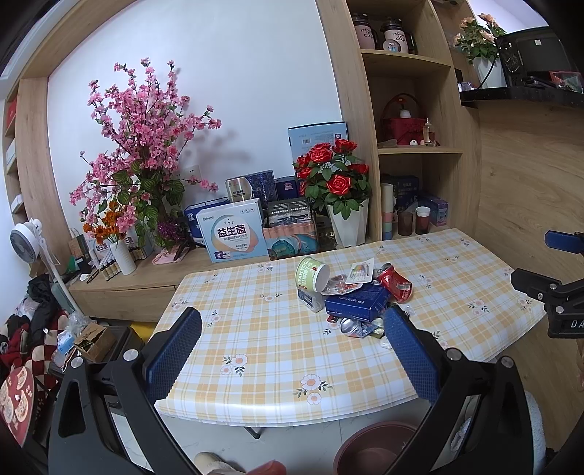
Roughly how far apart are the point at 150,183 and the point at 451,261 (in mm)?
1267

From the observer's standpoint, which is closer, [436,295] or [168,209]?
[436,295]

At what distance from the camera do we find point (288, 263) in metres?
0.803

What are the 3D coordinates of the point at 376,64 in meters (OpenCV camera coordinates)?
(0.350, -0.720, 0.646)

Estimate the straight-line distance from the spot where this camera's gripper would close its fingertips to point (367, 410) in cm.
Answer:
36.3

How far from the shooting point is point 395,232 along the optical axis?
3.051 feet

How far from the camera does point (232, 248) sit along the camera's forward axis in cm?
94.2

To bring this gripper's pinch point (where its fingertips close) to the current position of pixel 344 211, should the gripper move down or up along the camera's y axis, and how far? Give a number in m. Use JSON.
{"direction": "up", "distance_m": 0.139}

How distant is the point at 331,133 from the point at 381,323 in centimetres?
82.0

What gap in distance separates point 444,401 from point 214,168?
3.930ft

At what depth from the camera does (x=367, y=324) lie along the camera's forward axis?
46.1cm

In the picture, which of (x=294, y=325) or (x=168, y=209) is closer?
(x=294, y=325)

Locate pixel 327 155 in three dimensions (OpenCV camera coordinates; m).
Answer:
(0.120, -0.280, 0.681)

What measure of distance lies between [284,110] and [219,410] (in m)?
1.151

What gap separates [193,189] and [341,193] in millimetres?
819

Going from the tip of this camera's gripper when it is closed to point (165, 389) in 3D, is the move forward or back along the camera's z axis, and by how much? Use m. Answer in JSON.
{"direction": "back", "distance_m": 0.065}

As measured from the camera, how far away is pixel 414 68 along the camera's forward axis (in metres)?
0.627

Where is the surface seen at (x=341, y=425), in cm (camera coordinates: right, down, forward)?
(19.1, 68.6, 62.0)

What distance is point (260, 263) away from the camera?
842mm

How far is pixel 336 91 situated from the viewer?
90.2cm

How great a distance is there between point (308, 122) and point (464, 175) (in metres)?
0.756

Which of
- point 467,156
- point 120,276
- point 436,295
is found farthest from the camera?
point 120,276

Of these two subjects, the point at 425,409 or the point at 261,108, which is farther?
the point at 261,108

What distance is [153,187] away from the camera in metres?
0.901

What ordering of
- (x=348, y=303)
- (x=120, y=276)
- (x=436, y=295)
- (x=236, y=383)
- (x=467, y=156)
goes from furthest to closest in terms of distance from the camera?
1. (x=120, y=276)
2. (x=467, y=156)
3. (x=436, y=295)
4. (x=348, y=303)
5. (x=236, y=383)

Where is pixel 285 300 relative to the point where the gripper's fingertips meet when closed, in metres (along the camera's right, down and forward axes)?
(-0.015, 0.129, 0.495)

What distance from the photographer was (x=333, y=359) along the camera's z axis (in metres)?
0.420
